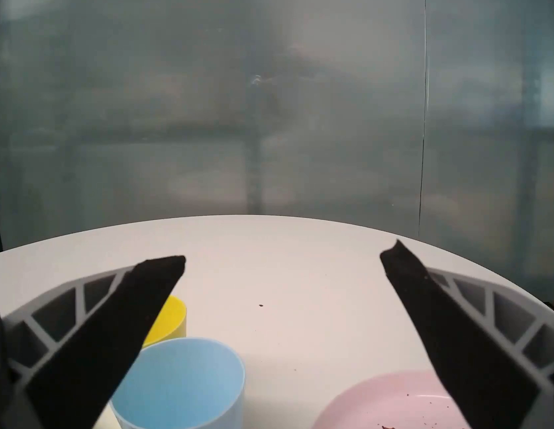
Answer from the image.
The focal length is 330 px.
Please verify whether the lens is less than 90 cm from pixel 463,272.
yes
Need the farther of pixel 489,147 and pixel 384,373 from the camera.
pixel 489,147
I need to know which is nearer the camera, pixel 244,270 or pixel 323,25.
pixel 244,270
what is distance of pixel 61,243 to the camera
about 60.8 cm
Between pixel 489,147 and pixel 244,270, how far is it?
about 67.3 cm
